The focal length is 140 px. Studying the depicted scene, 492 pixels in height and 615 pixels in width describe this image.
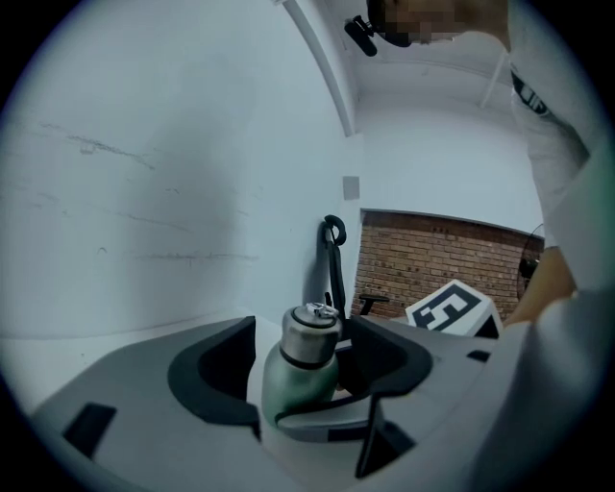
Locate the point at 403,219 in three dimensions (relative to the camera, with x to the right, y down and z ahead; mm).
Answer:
(994, -277, 1330)

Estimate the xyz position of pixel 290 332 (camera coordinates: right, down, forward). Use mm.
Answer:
(-13, 67, 104)

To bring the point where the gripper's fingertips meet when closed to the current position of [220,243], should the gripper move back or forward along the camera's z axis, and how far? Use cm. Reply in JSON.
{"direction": "forward", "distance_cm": 19.9}

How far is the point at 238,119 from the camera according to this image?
0.924 ft

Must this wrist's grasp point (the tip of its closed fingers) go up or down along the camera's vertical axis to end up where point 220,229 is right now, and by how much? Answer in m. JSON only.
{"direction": "up", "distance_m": 0.093}

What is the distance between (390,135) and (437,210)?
0.943 metres

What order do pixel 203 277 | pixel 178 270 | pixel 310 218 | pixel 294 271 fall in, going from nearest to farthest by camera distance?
pixel 178 270 < pixel 203 277 < pixel 294 271 < pixel 310 218

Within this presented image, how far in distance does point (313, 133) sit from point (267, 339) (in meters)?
0.886

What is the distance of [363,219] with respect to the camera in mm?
1498

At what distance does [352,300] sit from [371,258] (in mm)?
506

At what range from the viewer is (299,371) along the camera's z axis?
0.095m

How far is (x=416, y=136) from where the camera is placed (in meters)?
1.114

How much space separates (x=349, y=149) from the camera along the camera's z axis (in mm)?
1260

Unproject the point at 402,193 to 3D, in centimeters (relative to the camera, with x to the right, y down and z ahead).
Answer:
(90.6, -50.3, 119.5)

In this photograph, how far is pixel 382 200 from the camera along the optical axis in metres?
1.266

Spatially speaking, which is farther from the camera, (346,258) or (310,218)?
(346,258)

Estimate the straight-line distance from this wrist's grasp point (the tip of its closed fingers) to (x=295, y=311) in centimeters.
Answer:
2.2

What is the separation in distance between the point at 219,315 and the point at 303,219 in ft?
1.650

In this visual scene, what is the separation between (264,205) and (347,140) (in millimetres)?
1392

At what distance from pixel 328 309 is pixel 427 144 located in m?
1.922

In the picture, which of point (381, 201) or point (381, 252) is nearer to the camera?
point (381, 201)

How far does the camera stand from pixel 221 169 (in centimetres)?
28.0

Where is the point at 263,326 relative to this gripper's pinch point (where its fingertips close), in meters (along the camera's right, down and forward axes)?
(-0.110, 0.137, 0.202)

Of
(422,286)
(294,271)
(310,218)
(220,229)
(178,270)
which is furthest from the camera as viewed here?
(422,286)

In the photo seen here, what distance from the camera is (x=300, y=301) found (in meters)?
0.733

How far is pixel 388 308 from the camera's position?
1328 mm

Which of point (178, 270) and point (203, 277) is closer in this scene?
point (178, 270)
